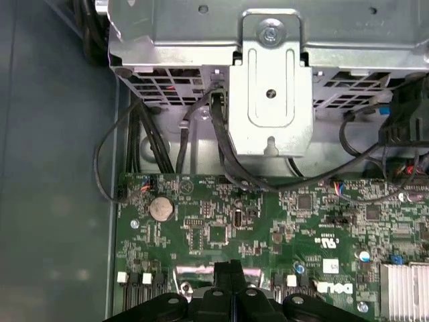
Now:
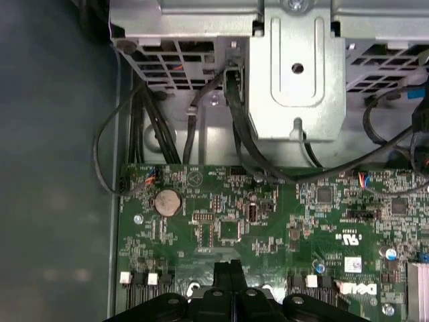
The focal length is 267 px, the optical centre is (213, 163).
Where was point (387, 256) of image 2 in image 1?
[361, 258]
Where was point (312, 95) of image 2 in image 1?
[283, 117]
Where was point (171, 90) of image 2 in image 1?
[166, 106]
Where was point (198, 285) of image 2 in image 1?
[189, 285]
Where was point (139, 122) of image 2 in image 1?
[135, 134]
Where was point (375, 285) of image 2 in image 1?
[350, 285]
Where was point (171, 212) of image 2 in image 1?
[164, 217]
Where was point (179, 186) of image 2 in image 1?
[172, 194]
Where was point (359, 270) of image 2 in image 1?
[336, 271]
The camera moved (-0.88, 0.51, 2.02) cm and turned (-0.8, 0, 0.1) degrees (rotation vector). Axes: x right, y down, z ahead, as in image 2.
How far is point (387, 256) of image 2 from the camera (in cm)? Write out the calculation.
Match in image 1: (361, 258)
Lens distortion: small
With the camera's turn undone = (361, 258) rotated by (0.8, 0, -0.1) degrees = (360, 254)
Shift in x = 360 − 387 = -27 px
Pixels from centre = 360 − 213 = 147 px
Depth = (focal length × move right − pixels from centre × move ahead) ÷ shift = (267 × (-0.88) − 147 × 2.02) ÷ (-27) = (-234.96 − 296.94) ÷ (-27) = -531.9 ÷ (-27) = 19.7 cm
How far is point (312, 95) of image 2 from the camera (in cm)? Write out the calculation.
Match in image 1: (283, 117)
Lens distortion: small
With the camera's turn undone = (283, 117) rotated by (0.8, 0, -0.1) degrees = (283, 113)
Shift in x = 283 − 312 = -29 px
Pixels from centre = 283 − 213 = 70 px
Depth = (focal length × move right − pixels from centre × move ahead) ÷ shift = (267 × (-0.88) − 70 × 2.02) ÷ (-29) = (-234.96 − 141.4) ÷ (-29) = -376.36 ÷ (-29) = 13.0 cm
